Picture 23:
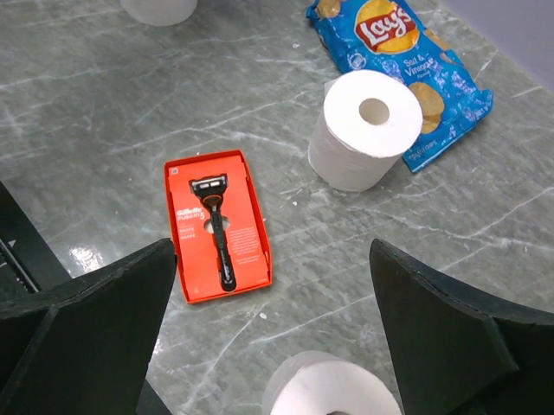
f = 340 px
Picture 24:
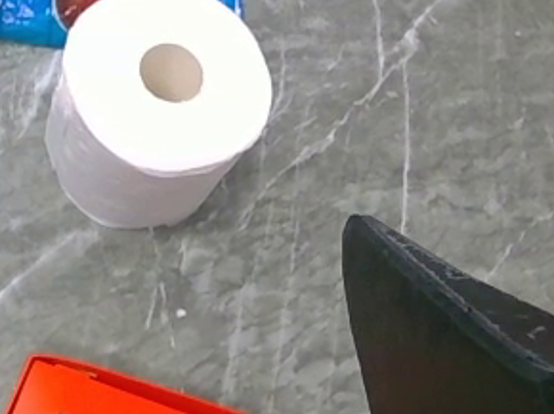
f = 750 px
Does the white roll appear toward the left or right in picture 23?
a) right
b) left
a)

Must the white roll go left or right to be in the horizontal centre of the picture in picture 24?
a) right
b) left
a)

